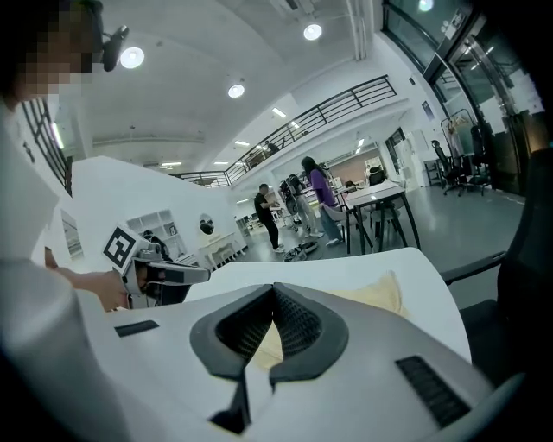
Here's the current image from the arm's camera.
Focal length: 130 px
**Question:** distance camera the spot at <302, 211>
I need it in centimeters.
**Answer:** 307.2 cm.

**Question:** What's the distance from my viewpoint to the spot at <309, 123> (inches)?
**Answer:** 162.7 in.

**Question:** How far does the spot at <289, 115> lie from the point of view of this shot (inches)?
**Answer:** 238.2 in.

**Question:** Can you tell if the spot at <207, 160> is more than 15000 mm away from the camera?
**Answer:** No.

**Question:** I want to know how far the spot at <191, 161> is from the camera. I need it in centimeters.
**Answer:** 717.0 cm.

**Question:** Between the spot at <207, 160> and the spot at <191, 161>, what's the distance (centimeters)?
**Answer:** 110.6 cm.

